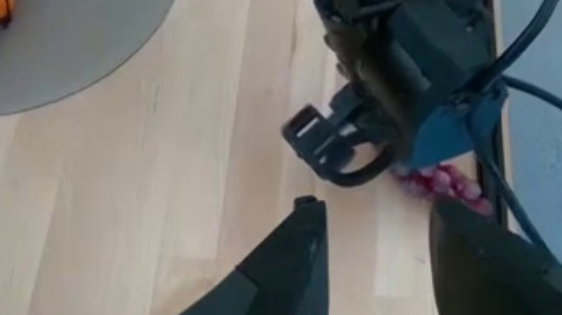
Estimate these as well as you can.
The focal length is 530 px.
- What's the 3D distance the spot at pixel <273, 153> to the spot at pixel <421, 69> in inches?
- Around 8.7in
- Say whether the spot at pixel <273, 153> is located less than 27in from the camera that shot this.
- Yes
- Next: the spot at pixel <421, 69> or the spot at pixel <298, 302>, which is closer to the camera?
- The spot at pixel <298, 302>
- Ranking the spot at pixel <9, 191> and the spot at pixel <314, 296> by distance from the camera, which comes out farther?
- The spot at pixel <9, 191>
